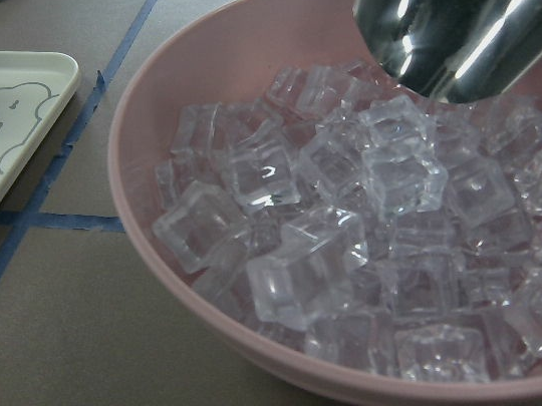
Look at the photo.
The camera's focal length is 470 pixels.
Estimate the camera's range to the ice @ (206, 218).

Depth: 168 millimetres.

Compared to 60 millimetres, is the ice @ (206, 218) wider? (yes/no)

No.

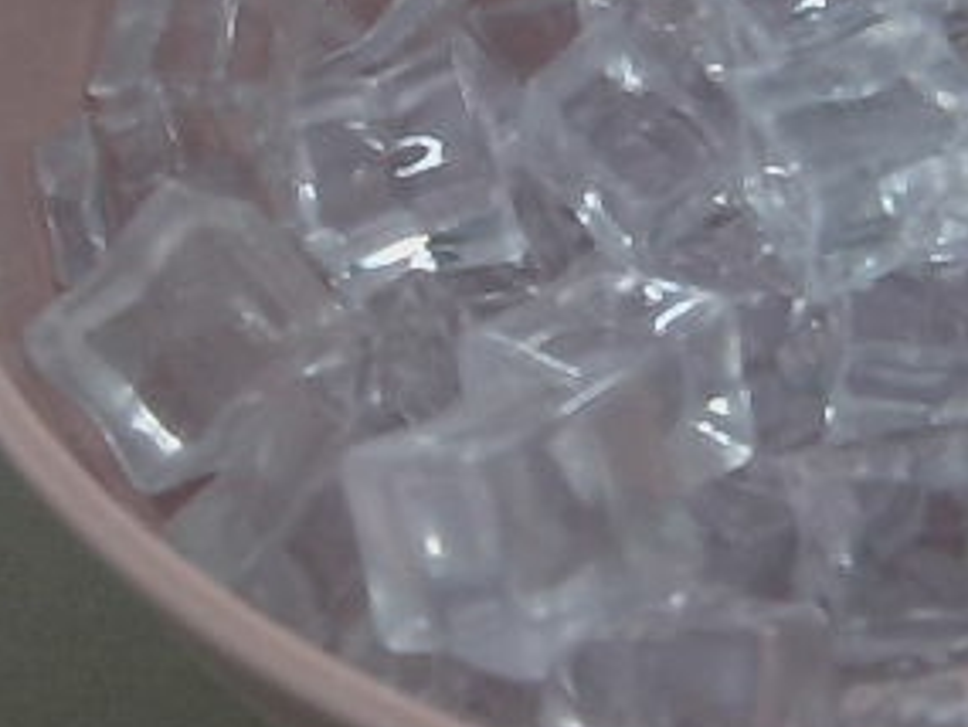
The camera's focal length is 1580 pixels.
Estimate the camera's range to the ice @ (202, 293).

Depth: 166 millimetres.

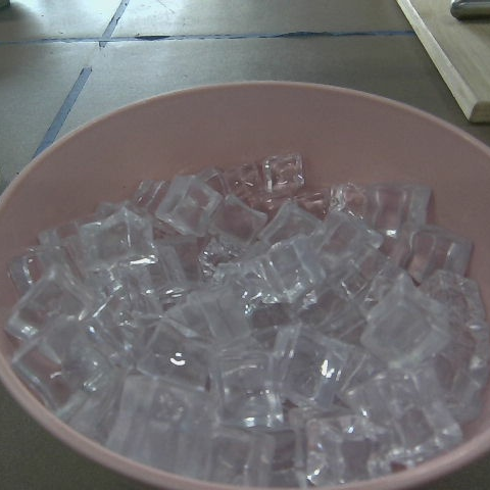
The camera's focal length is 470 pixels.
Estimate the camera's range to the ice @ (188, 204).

Depth: 238 millimetres.

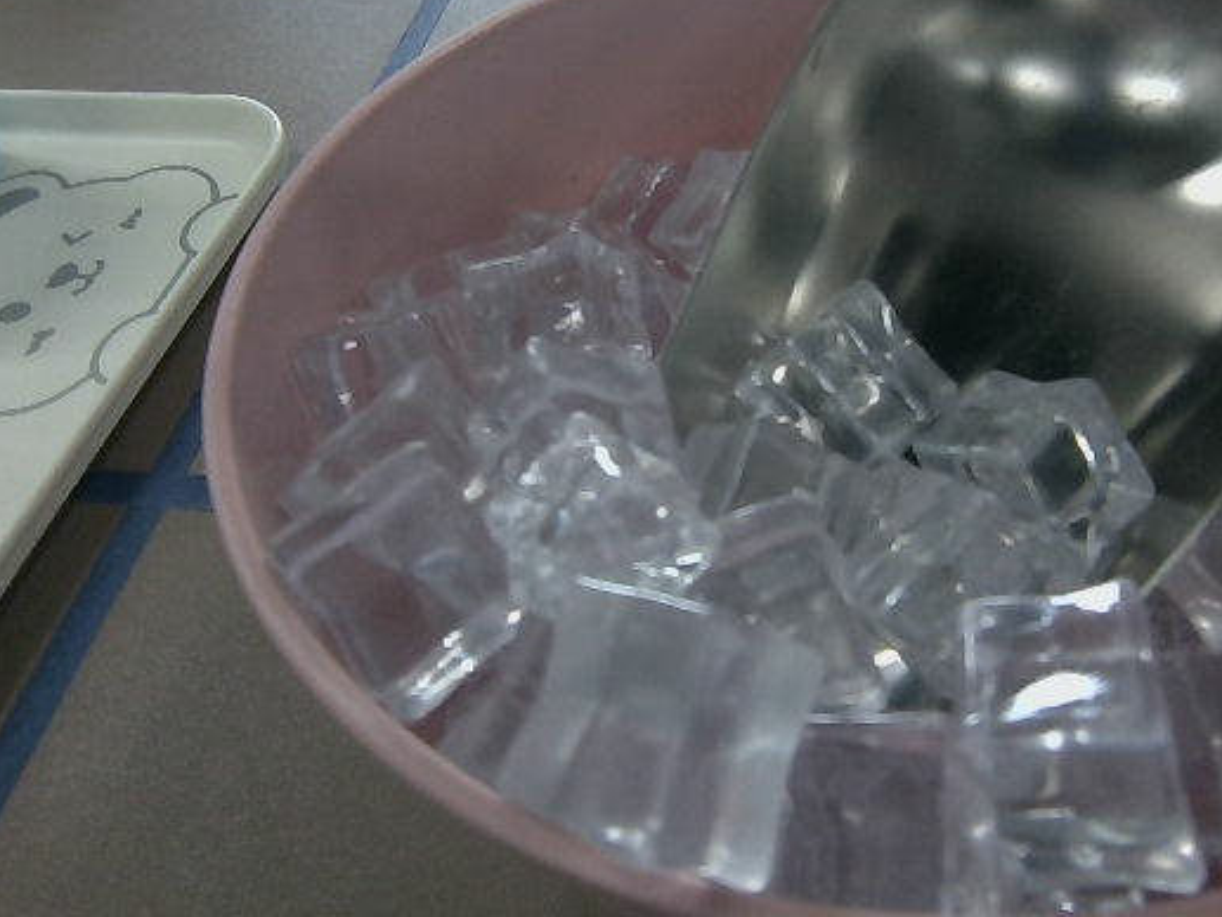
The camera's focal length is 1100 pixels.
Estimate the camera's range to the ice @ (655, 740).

Depth: 131 millimetres.

